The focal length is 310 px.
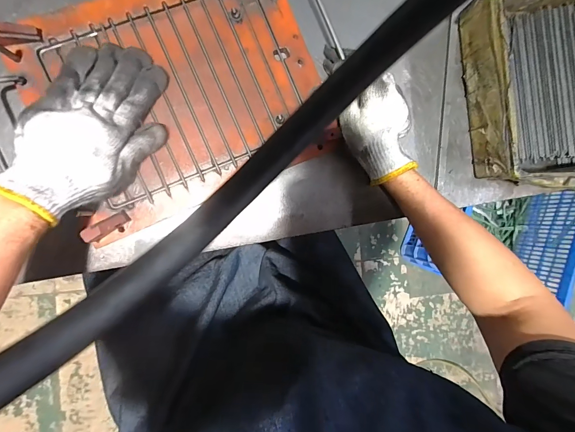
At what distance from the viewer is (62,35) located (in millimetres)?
340

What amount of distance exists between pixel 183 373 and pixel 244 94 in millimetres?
367

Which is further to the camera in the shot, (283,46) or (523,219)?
(523,219)

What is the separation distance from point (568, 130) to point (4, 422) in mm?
1563

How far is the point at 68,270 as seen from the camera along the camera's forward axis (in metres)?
0.389

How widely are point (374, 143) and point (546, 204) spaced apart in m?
1.068

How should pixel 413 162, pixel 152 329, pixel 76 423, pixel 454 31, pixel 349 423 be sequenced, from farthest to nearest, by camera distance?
pixel 76 423 → pixel 152 329 → pixel 454 31 → pixel 413 162 → pixel 349 423

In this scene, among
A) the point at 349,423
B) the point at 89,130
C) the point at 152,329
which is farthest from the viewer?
the point at 152,329

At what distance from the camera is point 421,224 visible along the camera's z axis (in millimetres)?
339

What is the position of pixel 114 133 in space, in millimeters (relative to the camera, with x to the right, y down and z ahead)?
(-165, -80, 309)

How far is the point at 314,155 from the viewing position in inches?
14.89

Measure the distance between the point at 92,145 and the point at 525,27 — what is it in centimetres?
55.1

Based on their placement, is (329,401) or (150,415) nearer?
(329,401)

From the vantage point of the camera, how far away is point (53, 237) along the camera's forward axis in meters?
0.373

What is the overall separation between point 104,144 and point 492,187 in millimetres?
465

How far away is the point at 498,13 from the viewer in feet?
1.068

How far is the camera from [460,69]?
39.6 centimetres

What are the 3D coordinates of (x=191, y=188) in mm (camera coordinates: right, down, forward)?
(-108, -32, 362)

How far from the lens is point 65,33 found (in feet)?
1.116

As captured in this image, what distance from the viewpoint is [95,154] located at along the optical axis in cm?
29.7

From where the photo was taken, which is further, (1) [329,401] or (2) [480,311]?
(2) [480,311]

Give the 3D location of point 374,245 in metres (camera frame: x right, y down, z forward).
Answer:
(0.317, 0.105, 1.110)

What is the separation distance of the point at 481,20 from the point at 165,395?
611mm
